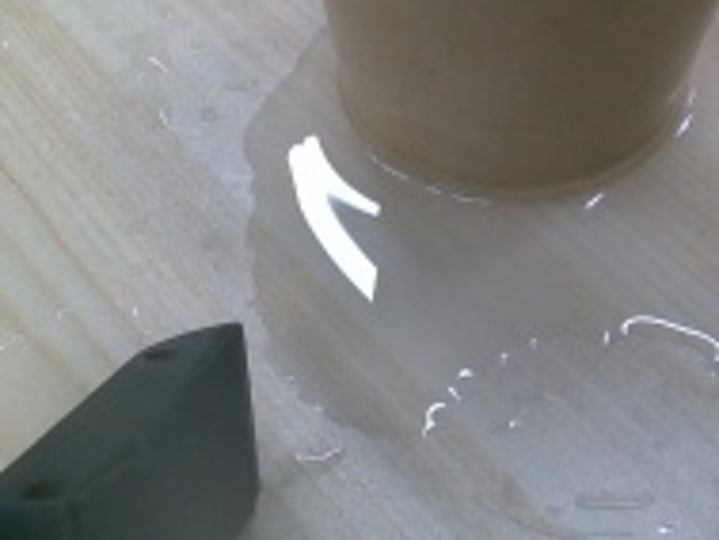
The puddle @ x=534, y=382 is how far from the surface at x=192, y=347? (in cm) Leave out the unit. 4.7
